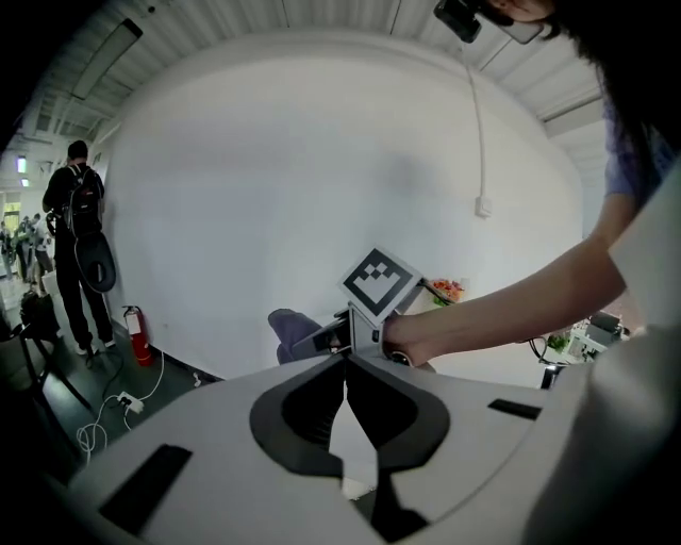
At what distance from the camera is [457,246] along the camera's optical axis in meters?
0.668

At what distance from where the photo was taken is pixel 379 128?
0.561 m

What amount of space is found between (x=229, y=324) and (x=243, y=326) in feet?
0.282

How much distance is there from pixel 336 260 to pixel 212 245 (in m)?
0.609

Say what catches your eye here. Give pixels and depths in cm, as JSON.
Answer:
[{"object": "cloth", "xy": [293, 331], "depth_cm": 23.8}]

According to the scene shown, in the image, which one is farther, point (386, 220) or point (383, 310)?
point (386, 220)

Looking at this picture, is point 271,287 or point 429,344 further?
point 271,287

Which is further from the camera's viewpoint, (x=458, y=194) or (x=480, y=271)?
(x=480, y=271)

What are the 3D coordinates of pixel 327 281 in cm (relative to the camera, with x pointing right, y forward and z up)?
(-6.6, 68.6, -2.5)

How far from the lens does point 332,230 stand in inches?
25.48

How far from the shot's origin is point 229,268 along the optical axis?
2.194 feet

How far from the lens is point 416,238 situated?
0.659 metres

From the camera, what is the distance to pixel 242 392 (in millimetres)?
57

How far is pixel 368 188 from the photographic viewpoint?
61.7 centimetres

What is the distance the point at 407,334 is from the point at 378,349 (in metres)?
0.034

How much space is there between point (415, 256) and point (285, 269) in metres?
0.571

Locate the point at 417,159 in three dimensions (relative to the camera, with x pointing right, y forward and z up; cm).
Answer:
(33.6, 59.1, 52.4)

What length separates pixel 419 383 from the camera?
0.219 feet
